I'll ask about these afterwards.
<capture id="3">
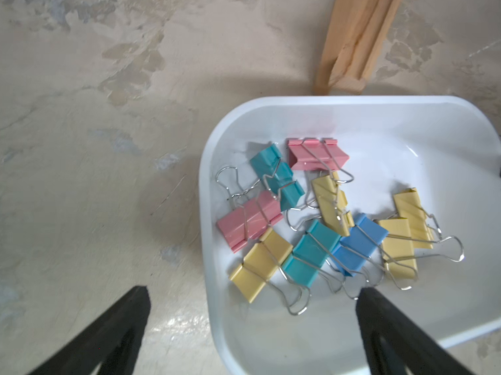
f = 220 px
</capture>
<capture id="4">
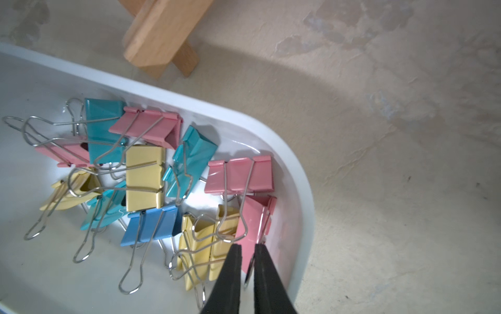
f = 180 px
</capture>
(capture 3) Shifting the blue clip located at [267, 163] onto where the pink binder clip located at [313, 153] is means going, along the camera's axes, 4 centimetres right, 1 centimetre up and 1 centimetre forward.
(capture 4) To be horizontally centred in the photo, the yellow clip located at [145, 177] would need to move right.
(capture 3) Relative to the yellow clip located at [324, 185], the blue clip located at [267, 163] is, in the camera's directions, 5 centimetres left, 2 centimetres up and 1 centimetre back.
